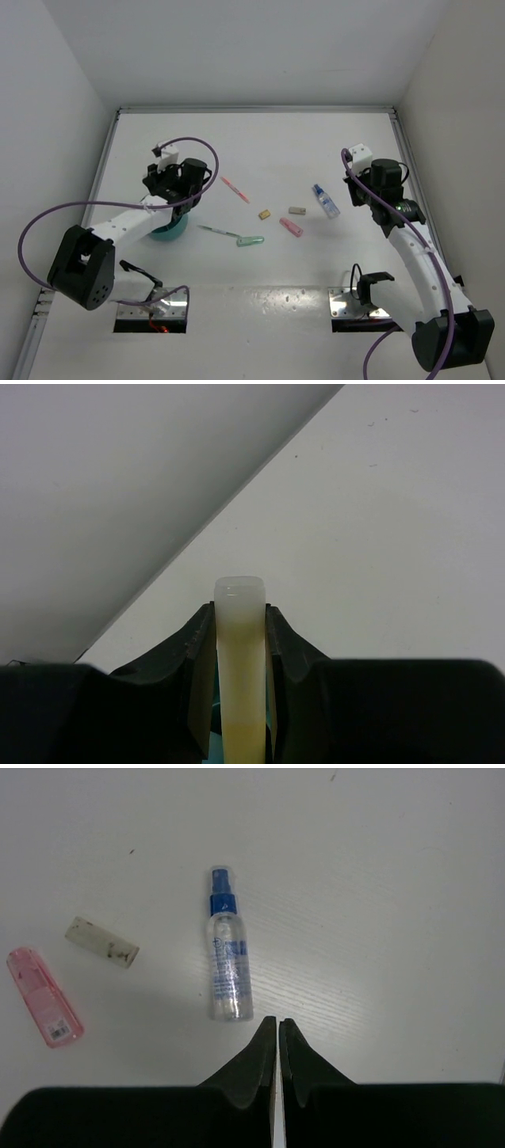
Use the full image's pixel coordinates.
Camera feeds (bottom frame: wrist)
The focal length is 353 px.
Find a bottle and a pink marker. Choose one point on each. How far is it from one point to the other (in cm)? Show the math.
Bottle: pixel (228, 957), depth ≈ 28.7 cm
Pink marker: pixel (47, 997), depth ≈ 27.4 cm
Gap across the image ≈ 14.6 cm
Depth gap = 28.7 − 27.4 = 1.3 cm
Straight-line distance = √(gap across the image² + depth gap²) = √(14.6² + 1.3²) = 14.7 cm
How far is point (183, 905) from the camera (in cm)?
30.7
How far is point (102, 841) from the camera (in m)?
0.297
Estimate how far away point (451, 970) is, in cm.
35.3
